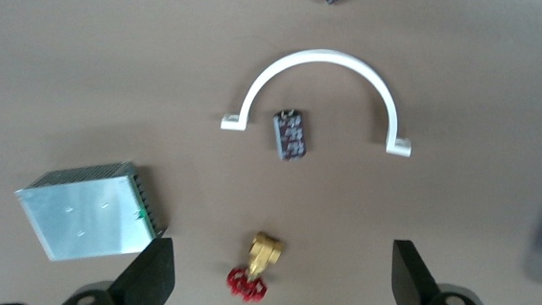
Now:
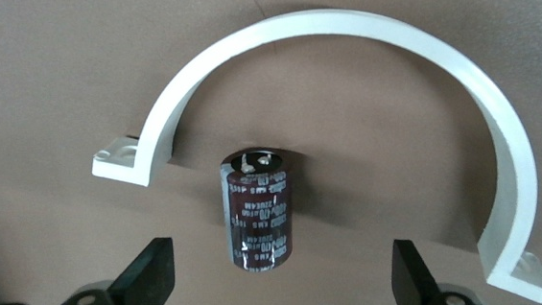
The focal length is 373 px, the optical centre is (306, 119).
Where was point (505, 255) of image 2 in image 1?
[390, 137]
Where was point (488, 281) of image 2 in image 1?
[386, 151]
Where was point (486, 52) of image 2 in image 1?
[372, 59]
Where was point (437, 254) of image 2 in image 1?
[370, 148]
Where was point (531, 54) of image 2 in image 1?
[389, 57]
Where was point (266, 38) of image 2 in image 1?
[288, 65]
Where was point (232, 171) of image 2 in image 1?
[279, 118]
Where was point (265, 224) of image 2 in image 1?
[294, 138]
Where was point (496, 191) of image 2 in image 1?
[388, 115]
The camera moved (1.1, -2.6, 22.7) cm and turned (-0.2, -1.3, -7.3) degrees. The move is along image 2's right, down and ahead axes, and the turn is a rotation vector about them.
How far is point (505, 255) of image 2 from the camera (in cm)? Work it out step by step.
Same point in image 1: (390, 137)
Lens distortion: small
Without the rotation = (390, 137) rotated by (0.2, 1.3, 7.3) degrees = (396, 147)
Shift in x = 396 - 505 = -109 px
Pixels from centre = 396 - 306 = 90 px
Depth = (focal length * move right - pixels from centre * move ahead) / shift = (373 * 1.1 - 90 * 22.7) / (-109) = (410.3 - 2043) / (-109) = -1632.7 / (-109) = 15.0 cm
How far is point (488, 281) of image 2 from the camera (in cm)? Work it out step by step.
Same point in image 1: (386, 151)
Lens distortion: small
Without the rotation = (386, 151) rotated by (0.2, 1.3, 7.3) degrees = (390, 160)
Shift in y = 160 - 281 = -121 px
Pixels from centre = 160 - 119 = 41 px
Depth = (focal length * move down - pixels from centre * move ahead) / shift = (373 * (-2.6) - 41 * 22.7) / (-121) = (-969.8 - 930.7) / (-121) = -1900.5 / (-121) = 15.7 cm
